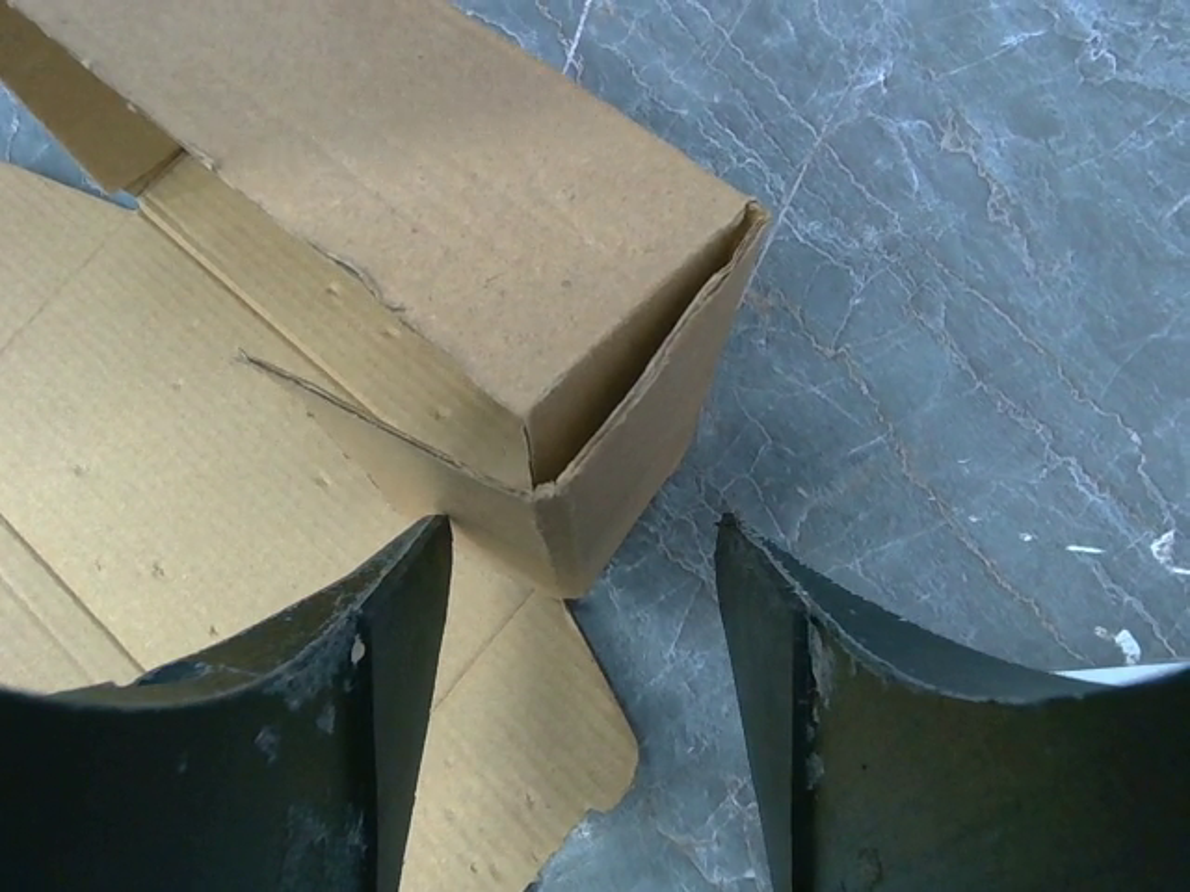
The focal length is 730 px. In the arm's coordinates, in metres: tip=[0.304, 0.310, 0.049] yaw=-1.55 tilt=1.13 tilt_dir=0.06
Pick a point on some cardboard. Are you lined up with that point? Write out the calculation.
Cardboard: pixel (415, 287)
Spot straight below the gripper: (580, 536)
Error right in the picture ≈ -0.014 m
Error up in the picture ≈ 0.023 m
Picture right, in the arm's axes = (cos(yaw), sin(yaw)) = (cos(-1.55), sin(-1.55)) = (0.021, -1.000)
Picture up, in the arm's axes = (-sin(yaw), cos(yaw)) = (1.000, 0.021)
Move = error right * picture right + error up * picture up = -0.014 * (0.021, -1.000) + 0.023 * (1.000, 0.021) = (0.023, 0.014) m
Target = tip + move = (0.304, 0.310) + (0.023, 0.014) = (0.327, 0.324) m
Distance to move = sqrt(0.023^2 + 0.014^2) = 0.027 m
Lined up (within 0.02 m)? 0.027 >= 0.02, so no
